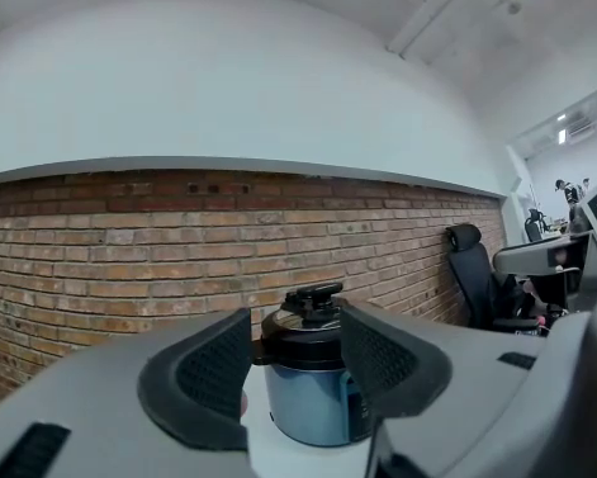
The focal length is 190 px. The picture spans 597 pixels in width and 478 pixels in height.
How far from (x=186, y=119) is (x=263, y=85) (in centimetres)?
34.8

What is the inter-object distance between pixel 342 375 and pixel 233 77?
95.6cm

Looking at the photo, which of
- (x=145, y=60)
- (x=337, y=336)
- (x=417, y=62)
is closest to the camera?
(x=337, y=336)

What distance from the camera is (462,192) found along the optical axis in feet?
4.21

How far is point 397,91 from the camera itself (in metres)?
0.98

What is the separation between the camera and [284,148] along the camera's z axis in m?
0.61

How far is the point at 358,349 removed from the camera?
8.2 centimetres

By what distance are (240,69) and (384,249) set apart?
1038mm

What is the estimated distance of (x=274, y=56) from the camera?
2.213 feet

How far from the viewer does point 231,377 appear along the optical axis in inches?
3.12

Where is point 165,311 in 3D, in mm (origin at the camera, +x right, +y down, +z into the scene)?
(-420, 242, 531)

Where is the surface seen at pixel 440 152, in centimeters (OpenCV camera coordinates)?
(94.0, -53.8, 101.3)

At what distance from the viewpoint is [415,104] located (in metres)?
1.03

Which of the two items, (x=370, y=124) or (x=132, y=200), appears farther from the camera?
(x=370, y=124)

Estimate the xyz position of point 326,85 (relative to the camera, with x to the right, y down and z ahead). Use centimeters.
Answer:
(14.1, -73.8, 75.0)

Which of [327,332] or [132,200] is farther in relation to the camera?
[132,200]

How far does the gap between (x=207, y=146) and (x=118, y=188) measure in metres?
0.38

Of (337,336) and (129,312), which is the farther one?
(129,312)

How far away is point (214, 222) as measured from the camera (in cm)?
63.4

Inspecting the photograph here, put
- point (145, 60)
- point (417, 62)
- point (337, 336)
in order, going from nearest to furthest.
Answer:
point (337, 336)
point (145, 60)
point (417, 62)

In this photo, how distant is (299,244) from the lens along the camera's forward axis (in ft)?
2.39

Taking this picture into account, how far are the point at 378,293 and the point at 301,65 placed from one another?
115.5 cm

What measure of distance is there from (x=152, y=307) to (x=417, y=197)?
1370 mm
